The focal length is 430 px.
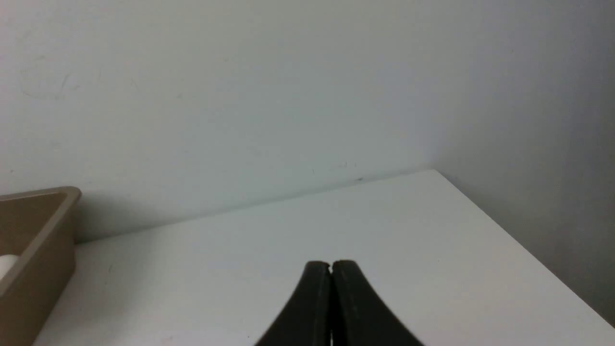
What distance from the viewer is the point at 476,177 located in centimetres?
67.9

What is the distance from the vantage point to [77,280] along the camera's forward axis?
50.7 centimetres

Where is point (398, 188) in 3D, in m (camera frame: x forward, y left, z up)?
(0.613, -0.115, -0.011)

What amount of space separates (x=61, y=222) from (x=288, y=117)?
285 millimetres

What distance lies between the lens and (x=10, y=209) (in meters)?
0.510

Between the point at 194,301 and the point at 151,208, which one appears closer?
the point at 194,301

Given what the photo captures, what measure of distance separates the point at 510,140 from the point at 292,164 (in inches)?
13.10

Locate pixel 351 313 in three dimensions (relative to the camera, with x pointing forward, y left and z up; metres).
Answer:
(0.087, -0.007, -0.026)

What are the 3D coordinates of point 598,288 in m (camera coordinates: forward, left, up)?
(0.861, -0.555, -0.212)

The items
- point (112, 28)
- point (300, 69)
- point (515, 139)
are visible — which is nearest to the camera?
point (112, 28)

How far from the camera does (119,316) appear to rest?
1.461ft

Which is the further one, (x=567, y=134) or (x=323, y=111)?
(x=567, y=134)

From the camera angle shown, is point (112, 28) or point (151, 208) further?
point (151, 208)

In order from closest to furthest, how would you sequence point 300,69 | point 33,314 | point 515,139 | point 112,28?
1. point 33,314
2. point 112,28
3. point 300,69
4. point 515,139

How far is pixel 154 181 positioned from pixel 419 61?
1.251 ft

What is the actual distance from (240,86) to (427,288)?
0.322 meters

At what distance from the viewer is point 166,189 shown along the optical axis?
1.906 ft

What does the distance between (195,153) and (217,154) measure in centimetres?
2.7

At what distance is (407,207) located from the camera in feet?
1.854

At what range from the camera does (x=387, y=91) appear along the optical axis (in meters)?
0.584

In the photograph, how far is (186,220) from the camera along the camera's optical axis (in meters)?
0.602

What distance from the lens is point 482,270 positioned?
0.442m

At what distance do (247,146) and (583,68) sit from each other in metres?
0.493
